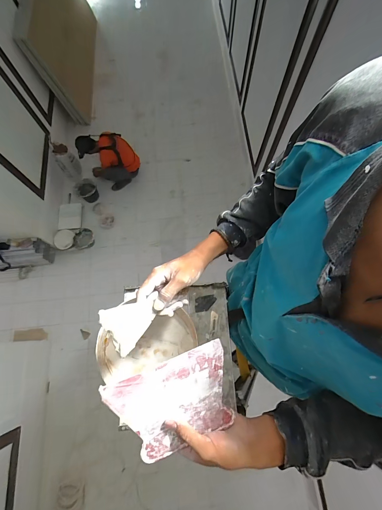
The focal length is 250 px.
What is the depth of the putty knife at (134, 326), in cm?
40.4
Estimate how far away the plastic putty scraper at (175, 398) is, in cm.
34.5
